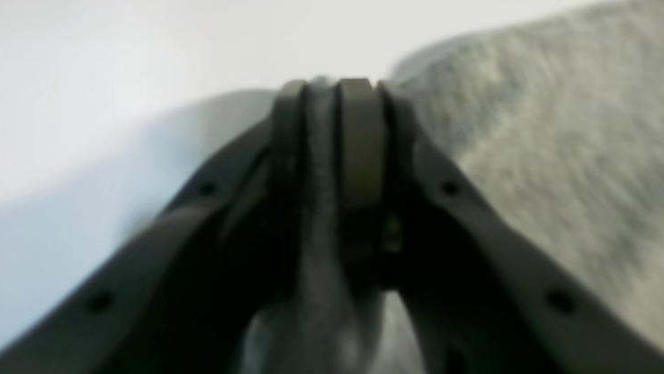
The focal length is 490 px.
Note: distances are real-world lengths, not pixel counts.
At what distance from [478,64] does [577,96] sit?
1.06 inches

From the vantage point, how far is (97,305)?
6.5cm

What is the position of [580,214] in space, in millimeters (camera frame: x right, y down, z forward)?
(62, 6, 122)

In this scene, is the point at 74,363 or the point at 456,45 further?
the point at 456,45

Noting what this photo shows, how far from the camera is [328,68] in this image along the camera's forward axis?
0.121 meters

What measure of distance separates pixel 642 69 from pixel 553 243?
0.050 meters

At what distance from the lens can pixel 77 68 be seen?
0.124 metres

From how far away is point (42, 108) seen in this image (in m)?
0.126

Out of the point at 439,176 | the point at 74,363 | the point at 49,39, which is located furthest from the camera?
the point at 49,39

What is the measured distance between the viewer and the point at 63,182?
4.96 inches

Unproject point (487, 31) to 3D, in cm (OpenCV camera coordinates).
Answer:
(3.8, -3.9, 11.8)

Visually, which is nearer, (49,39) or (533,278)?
(533,278)

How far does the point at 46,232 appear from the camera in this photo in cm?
12.7

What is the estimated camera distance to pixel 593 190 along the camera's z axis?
121 millimetres

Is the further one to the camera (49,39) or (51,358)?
(49,39)

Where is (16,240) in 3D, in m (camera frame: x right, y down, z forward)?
(-0.081, 0.013, 0.128)

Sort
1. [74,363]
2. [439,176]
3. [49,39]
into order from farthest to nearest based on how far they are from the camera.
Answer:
[49,39]
[439,176]
[74,363]

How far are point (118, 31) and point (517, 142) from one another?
0.105 meters

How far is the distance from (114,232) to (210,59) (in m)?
0.050

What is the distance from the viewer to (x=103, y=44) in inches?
4.87

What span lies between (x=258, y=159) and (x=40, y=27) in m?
0.077

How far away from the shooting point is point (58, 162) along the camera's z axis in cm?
12.6

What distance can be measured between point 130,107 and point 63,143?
0.020 m
